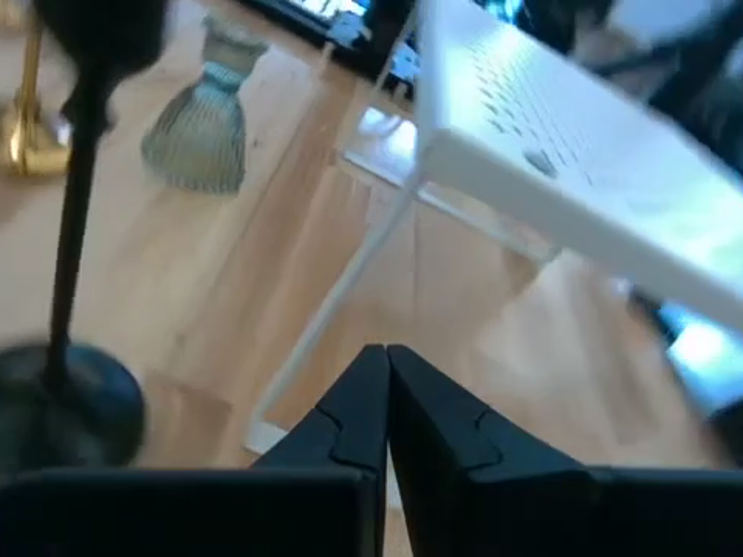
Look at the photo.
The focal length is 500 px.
Question: In this wrist-cam shot, is the black stemmed holder at (41, 410) right of the fingers? Yes or no?
Answer: No

Question: If we only count the gripper's forward direction, how far is the black stemmed holder at (41, 410) from the fingertips, in mm? Reply in plain English.
Answer: In the gripper's forward direction, the gap from the tips to the black stemmed holder at (41, 410) measures 52 millimetres.

